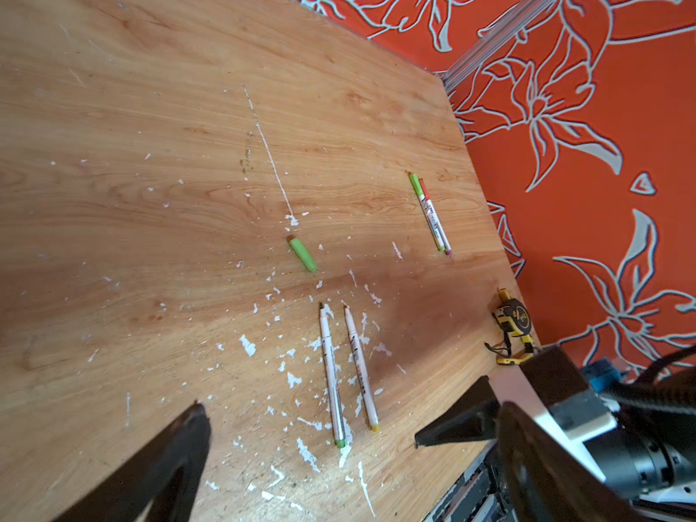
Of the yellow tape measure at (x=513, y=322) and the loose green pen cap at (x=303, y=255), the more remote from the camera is the yellow tape measure.
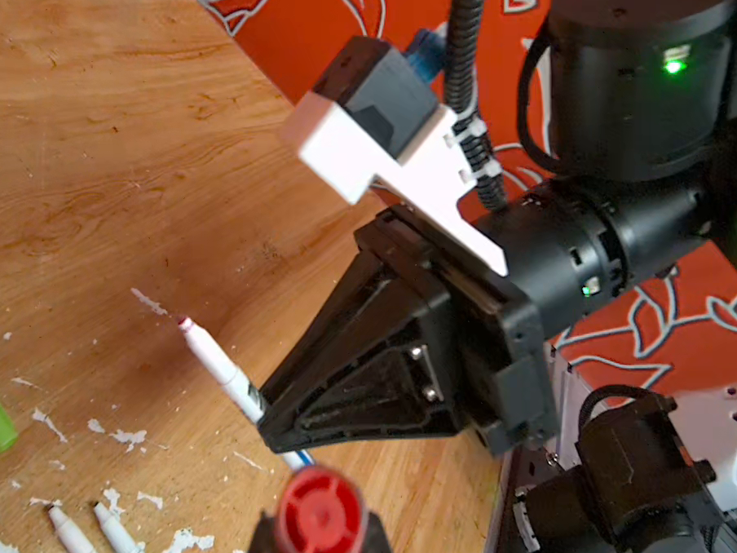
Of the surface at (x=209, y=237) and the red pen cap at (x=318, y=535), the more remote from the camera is the surface at (x=209, y=237).
